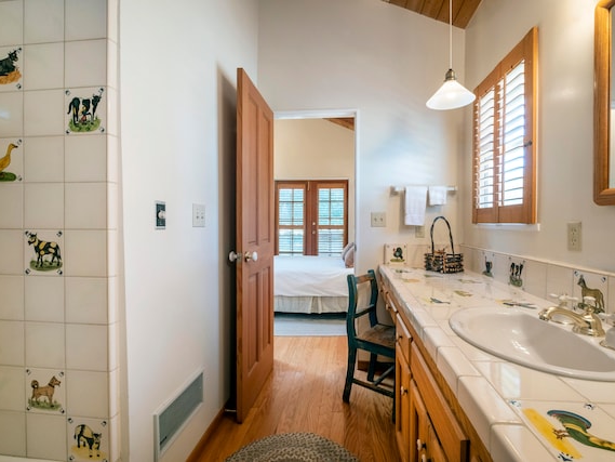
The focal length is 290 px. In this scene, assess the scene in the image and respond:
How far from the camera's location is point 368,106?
220 cm

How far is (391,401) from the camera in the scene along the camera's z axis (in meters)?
1.81

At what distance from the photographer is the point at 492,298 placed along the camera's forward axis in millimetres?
1160

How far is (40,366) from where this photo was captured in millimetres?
984

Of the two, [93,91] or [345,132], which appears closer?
[93,91]

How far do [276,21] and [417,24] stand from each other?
1092mm

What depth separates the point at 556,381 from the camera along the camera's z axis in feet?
1.77

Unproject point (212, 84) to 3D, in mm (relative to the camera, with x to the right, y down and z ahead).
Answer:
(-511, -791, 1590)

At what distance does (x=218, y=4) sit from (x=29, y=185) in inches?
54.0

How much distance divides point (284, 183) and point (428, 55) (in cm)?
392

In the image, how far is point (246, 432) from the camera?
1592mm

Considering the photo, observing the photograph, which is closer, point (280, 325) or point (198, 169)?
point (198, 169)

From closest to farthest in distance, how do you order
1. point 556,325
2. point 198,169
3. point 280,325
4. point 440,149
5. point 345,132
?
1. point 556,325
2. point 198,169
3. point 440,149
4. point 280,325
5. point 345,132

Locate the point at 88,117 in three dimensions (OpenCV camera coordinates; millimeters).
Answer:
(-676, -351, 928)

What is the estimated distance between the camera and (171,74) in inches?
47.6

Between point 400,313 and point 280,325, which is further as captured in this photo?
point 280,325

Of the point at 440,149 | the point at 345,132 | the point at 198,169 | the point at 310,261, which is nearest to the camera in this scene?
the point at 198,169

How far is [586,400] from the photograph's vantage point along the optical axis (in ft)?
1.56

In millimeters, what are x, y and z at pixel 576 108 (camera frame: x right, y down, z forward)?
(983, -445, 998)

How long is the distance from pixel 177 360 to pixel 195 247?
50 cm

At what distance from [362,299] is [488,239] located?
1.00m

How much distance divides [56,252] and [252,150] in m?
1.07

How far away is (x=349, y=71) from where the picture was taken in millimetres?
2215
